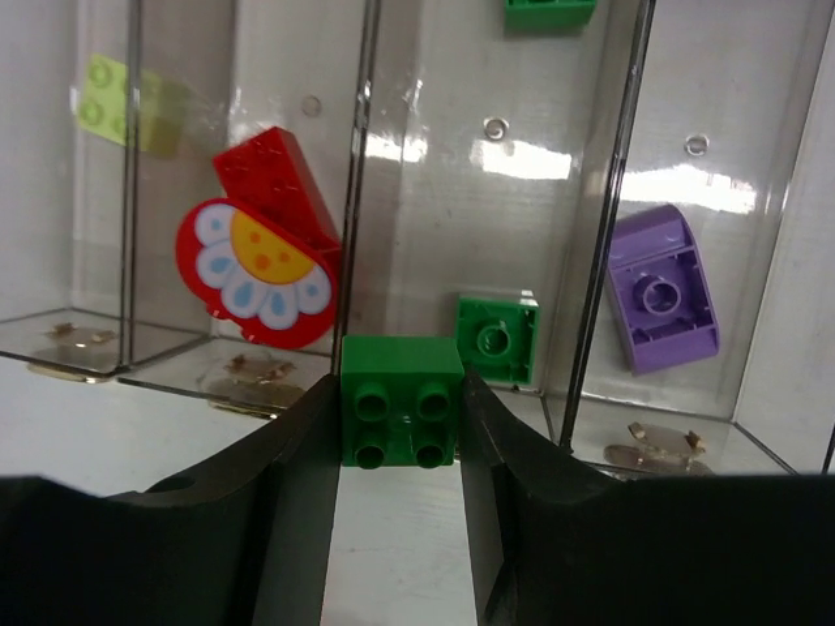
* **L/R of the pale yellow-green brick @ [111, 98] w.r.t. gripper:** left
* **the purple brick @ [663, 287] camera depth:** 19.2 cm
* **left or right the purple brick @ [663, 287]:** right
* **the single green brick @ [399, 398] fingertip range:** 1.5 cm
* **fingertip plane to the pale yellow-green brick @ [111, 98]:** 12.6 cm
